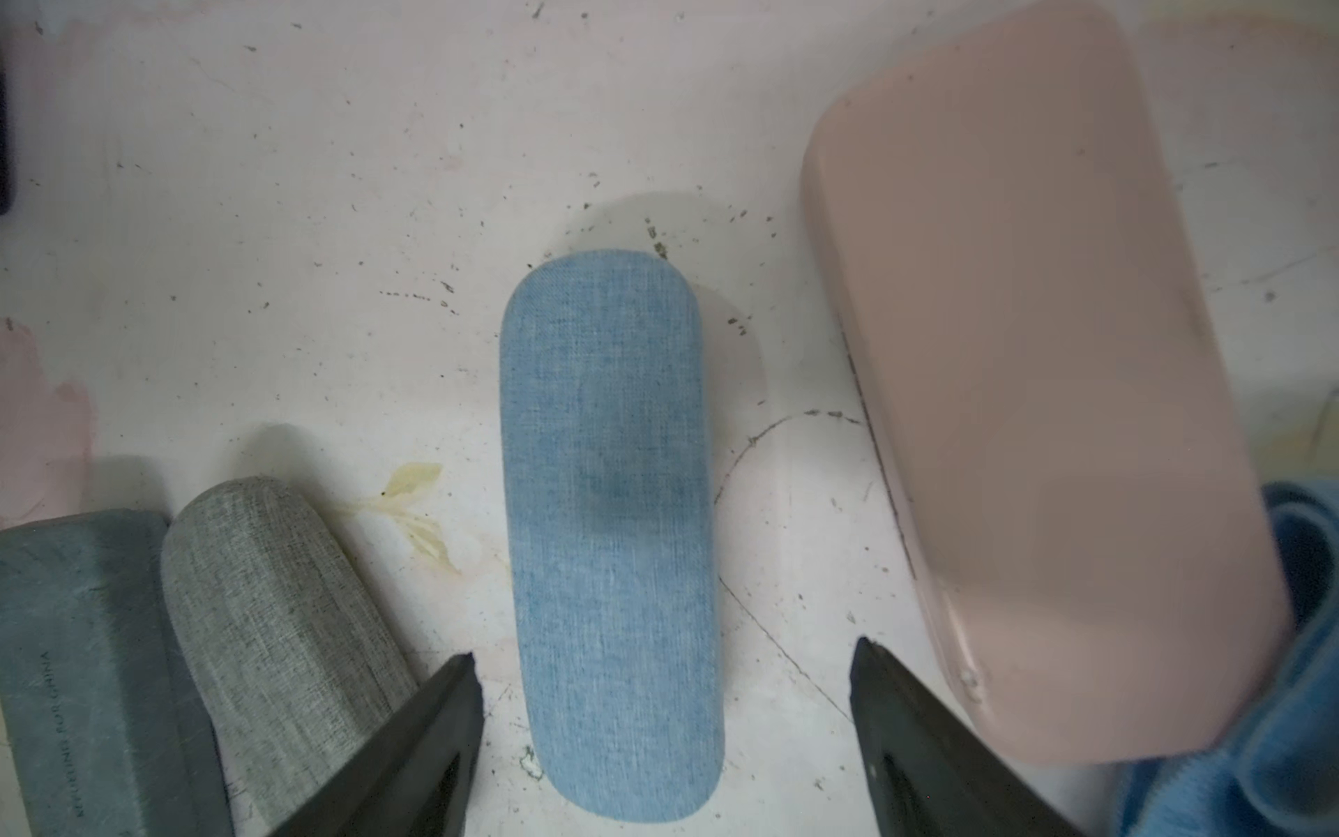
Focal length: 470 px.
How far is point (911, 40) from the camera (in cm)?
13.6
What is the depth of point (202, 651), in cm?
16.6
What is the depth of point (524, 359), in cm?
13.4
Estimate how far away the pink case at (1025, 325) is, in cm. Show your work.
Physical size ≈ 16.6 cm
Edge pixels: (941, 44), (1154, 755)
Size in the image = √((1154 - 941)² + (755 - 44)²) = 742 px
Depth = focal length × physical size / size in the image = 470 × 16.6 / 742 = 10.5 cm
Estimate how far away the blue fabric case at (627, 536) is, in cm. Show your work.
Physical size ≈ 6.0 cm
Edge pixels: (509, 544), (713, 531)
Size in the image = √((713 - 509)² + (544 - 531)²) = 204 px
Depth = focal length × physical size / size in the image = 470 × 6.0 / 204 = 13.8 cm
